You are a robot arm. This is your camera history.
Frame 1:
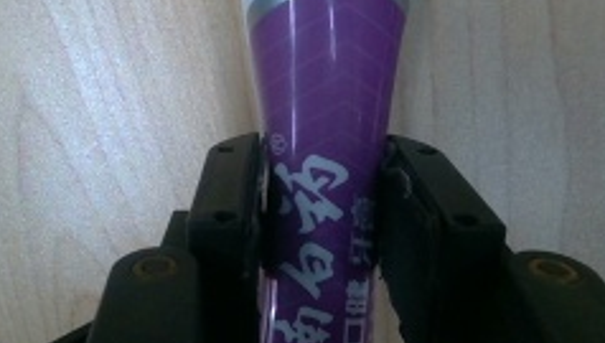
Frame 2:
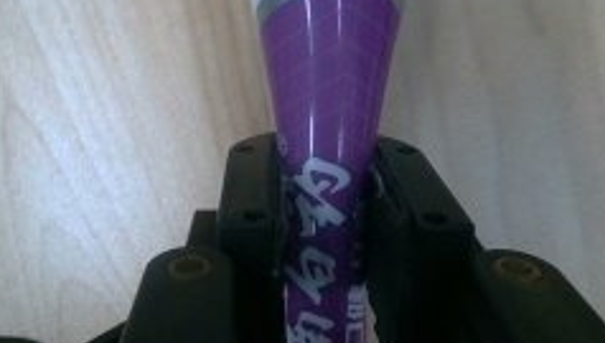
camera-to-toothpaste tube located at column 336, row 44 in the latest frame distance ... 3.2 inches
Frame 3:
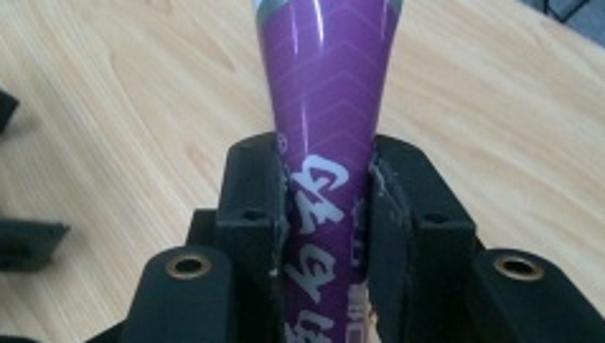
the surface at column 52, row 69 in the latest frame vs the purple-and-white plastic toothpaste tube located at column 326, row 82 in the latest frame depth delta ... 9.2 inches
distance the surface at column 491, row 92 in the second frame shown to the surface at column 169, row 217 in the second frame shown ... 3.4 inches
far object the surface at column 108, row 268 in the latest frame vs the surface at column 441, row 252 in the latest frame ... The surface at column 108, row 268 in the latest frame
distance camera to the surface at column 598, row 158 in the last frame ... 11.7 inches
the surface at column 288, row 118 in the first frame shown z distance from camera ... 3.3 inches
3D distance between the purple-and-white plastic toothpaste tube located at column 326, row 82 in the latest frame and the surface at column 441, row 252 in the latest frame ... 1.2 inches
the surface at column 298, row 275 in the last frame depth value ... 3.7 inches
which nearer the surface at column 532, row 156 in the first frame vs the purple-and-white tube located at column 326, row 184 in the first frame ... The purple-and-white tube located at column 326, row 184 in the first frame
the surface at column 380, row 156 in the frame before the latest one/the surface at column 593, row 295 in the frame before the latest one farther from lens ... The surface at column 593, row 295 in the frame before the latest one
